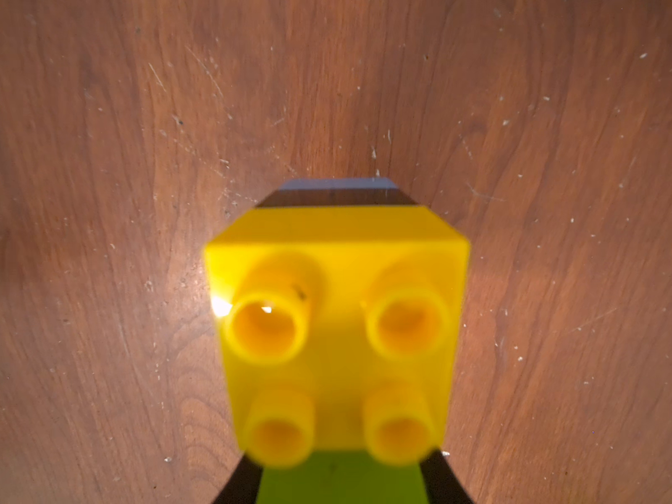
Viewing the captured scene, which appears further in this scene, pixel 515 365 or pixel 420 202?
pixel 515 365

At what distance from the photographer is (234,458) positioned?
0.170 meters

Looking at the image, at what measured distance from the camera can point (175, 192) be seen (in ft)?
0.389

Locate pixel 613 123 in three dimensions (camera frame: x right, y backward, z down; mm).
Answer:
(112, -108, -48)

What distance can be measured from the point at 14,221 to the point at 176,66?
9.3 centimetres

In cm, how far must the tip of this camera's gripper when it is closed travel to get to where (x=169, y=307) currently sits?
9.6

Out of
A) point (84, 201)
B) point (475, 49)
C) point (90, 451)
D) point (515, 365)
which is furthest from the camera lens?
point (90, 451)

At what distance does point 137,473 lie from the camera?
17.5 cm

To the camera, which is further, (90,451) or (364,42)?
(90,451)

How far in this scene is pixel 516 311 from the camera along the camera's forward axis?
0.136 metres

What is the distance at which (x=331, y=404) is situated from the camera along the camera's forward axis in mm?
57

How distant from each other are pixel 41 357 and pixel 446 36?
22.5 centimetres

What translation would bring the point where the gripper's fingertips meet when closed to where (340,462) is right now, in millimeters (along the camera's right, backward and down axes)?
(-4, 35, -8)

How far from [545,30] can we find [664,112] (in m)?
0.061

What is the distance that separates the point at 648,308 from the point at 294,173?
0.186 meters

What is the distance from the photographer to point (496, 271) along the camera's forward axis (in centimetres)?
12.9

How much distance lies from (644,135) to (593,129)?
0.074ft

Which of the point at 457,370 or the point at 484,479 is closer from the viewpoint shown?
the point at 457,370

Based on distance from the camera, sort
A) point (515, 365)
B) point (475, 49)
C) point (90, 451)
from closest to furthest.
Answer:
point (475, 49), point (515, 365), point (90, 451)

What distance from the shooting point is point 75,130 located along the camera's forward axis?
112mm

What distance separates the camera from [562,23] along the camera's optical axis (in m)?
0.097

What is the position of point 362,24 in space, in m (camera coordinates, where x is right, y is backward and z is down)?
(0.010, -0.098, -0.074)

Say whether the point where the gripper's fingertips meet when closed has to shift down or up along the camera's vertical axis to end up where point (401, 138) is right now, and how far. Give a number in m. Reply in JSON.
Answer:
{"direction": "up", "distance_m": 0.092}

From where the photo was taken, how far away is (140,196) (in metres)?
0.120

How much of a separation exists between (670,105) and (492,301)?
0.100m

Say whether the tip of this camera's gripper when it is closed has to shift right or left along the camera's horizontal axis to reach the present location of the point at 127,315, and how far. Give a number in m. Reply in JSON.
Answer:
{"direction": "left", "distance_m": 0.103}

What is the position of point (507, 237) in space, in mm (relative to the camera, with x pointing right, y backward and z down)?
(78, -123, -6)
